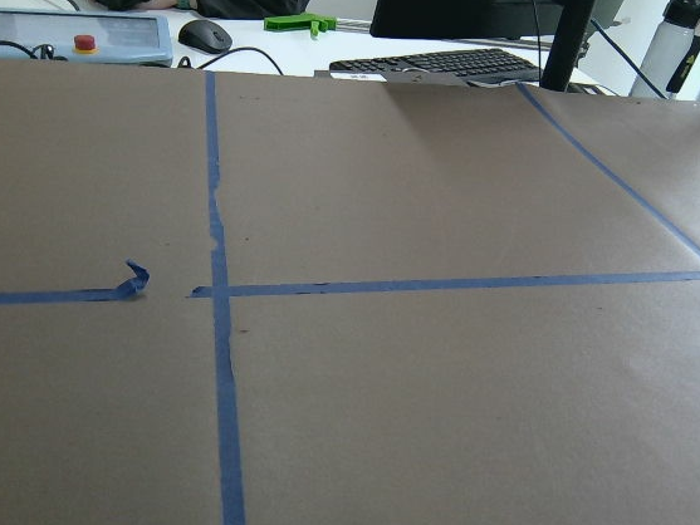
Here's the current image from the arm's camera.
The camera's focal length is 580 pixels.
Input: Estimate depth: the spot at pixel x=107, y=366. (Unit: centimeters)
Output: 31.1 cm or so.
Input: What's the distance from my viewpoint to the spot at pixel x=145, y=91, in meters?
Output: Around 0.607 m.
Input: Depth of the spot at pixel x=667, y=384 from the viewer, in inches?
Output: I'd say 14.2 in.
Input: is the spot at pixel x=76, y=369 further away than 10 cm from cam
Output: Yep.
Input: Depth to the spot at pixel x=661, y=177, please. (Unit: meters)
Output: Looks like 0.612 m.
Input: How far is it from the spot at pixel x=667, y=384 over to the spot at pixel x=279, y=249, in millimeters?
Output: I get 269 mm.
